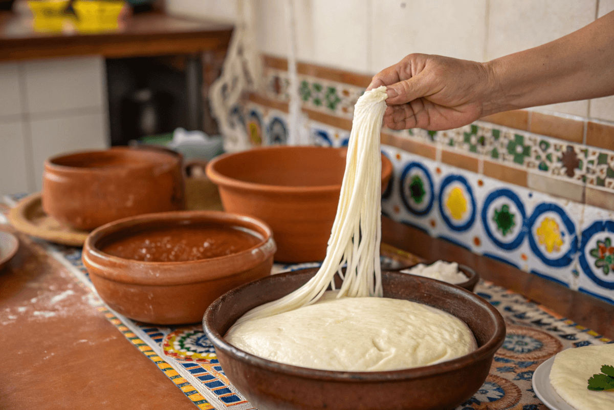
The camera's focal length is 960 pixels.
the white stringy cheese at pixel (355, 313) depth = 1.1 meters
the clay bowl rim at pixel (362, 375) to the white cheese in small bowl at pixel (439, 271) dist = 0.4 meters
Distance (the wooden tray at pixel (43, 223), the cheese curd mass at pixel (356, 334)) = 0.7 meters
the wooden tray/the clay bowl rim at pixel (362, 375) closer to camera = the clay bowl rim
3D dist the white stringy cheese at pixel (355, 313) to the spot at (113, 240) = 0.4 meters
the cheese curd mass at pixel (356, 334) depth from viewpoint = 1.0 meters
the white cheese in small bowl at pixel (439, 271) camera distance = 1.3 meters
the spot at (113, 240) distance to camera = 1.3 meters
